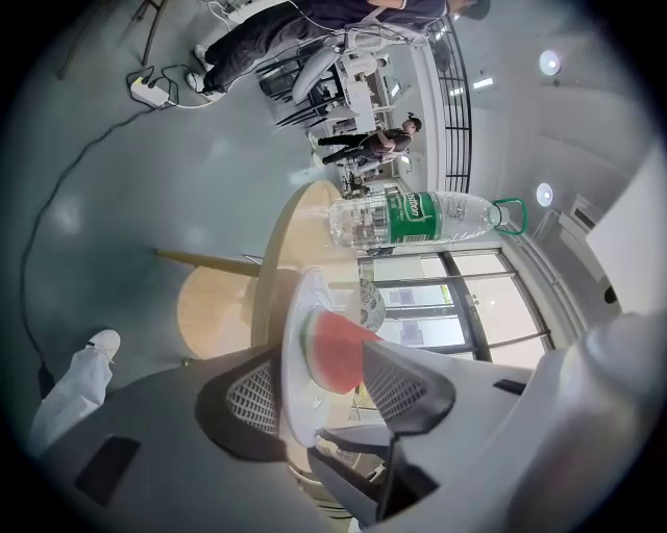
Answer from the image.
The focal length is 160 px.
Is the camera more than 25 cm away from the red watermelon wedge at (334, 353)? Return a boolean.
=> False
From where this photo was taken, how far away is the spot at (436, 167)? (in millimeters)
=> 2904 mm
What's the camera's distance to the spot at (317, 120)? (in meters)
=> 2.123 m
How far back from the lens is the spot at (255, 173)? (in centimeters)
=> 103.7 cm
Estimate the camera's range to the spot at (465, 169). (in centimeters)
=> 281.2 cm
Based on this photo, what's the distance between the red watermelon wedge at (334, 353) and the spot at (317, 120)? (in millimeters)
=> 3280 mm
